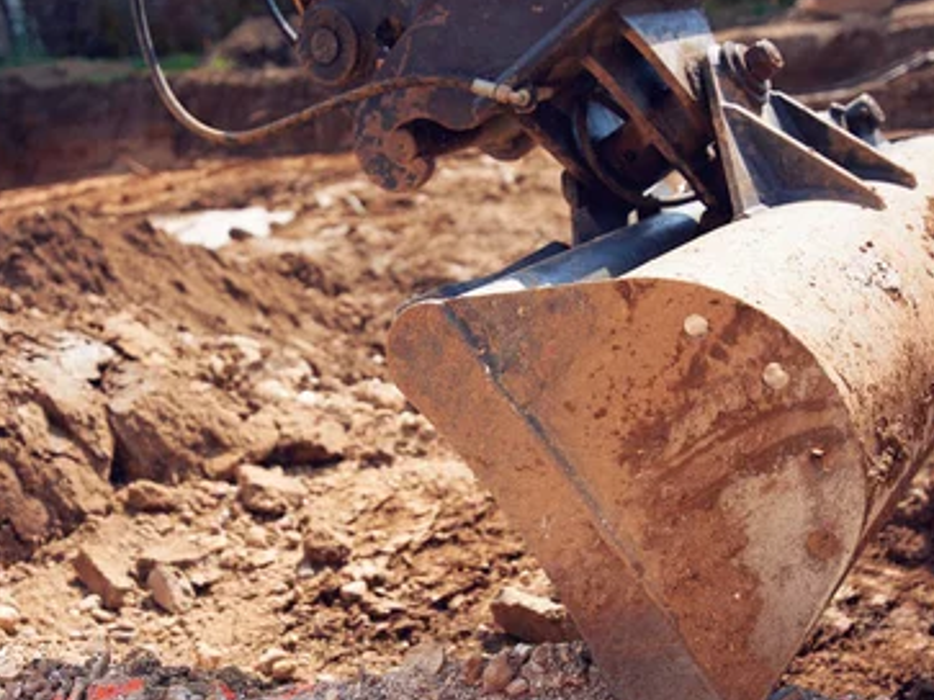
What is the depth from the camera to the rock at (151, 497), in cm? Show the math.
Edge pixels: (122, 496), (180, 499)
Physical size parallel to the image plane ≈ 22.4 cm
Apparent size = √((180 - 122)² + (499 - 496)²) = 58 px
Focal length ≈ 1320 px
Distance from the camera = focal length × physical size / apparent size = 1320 × 22.4 / 58 = 509.8 cm
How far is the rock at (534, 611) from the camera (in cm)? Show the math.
Edge pixels: (490, 608), (579, 636)
Physical size parallel to the image plane ≈ 27.8 cm
Apparent size = √((579 - 490)² + (636 - 608)²) = 93 px
Distance from the camera = focal length × physical size / apparent size = 1320 × 27.8 / 93 = 394.6 cm
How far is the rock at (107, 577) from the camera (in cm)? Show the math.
Edge pixels: (80, 546), (129, 602)
Physical size parallel to the image plane ≈ 26.0 cm
Apparent size = √((129 - 80)² + (602 - 546)²) = 74 px
Distance from the camera = focal length × physical size / apparent size = 1320 × 26.0 / 74 = 463.8 cm
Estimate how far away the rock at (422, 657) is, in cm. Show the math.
Edge pixels: (403, 661), (446, 661)
Physical size parallel to the image plane ≈ 11.8 cm
Apparent size = 446 - 403 = 43 px
Distance from the camera = focal length × physical size / apparent size = 1320 × 11.8 / 43 = 362.2 cm
